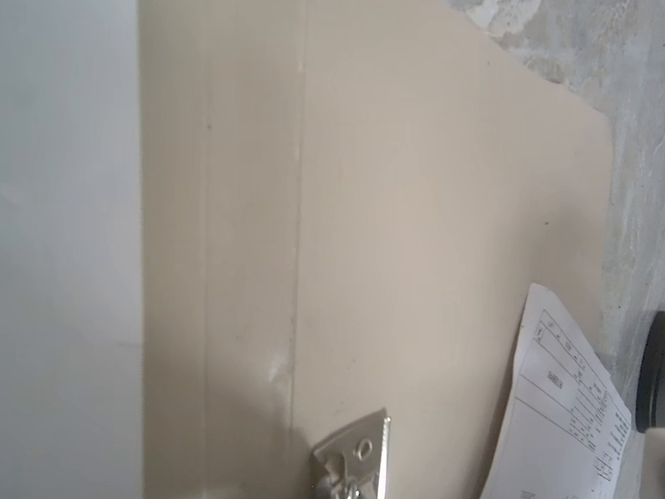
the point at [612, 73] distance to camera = 24 centimeters.
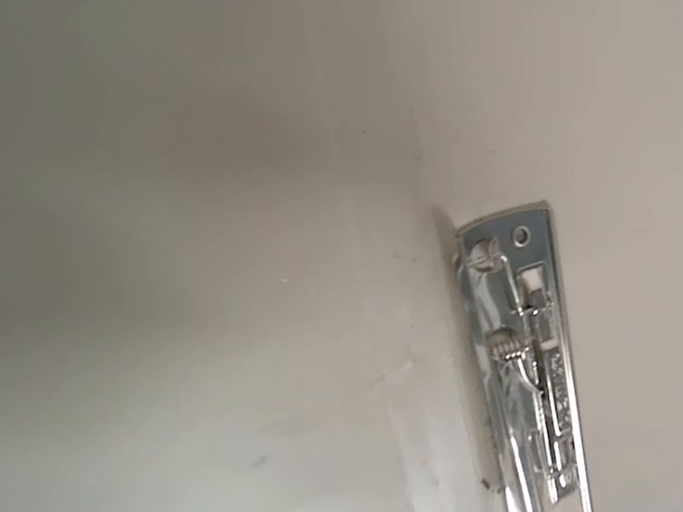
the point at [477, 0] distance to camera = 16 centimeters.
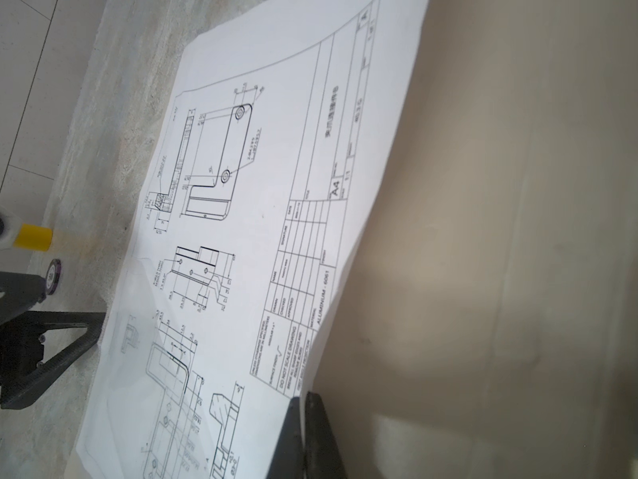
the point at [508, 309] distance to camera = 7 centimeters.
